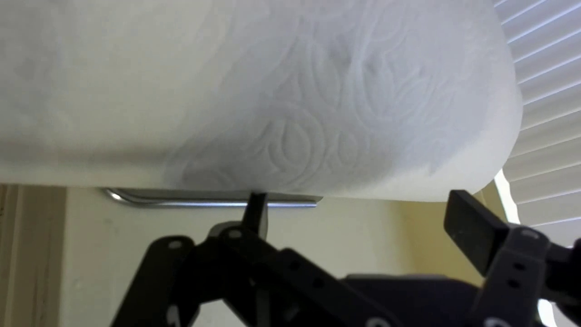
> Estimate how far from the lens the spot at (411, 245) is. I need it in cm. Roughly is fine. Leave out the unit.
35
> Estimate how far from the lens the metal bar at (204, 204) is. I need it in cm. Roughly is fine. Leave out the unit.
21
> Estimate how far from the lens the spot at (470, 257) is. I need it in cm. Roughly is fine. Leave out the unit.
14
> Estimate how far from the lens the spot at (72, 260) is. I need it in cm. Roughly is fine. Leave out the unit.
16
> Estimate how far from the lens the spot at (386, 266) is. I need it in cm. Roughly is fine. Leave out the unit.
31
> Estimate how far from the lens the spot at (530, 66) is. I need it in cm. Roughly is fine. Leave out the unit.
30
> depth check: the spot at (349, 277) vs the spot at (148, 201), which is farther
spot at (148, 201)
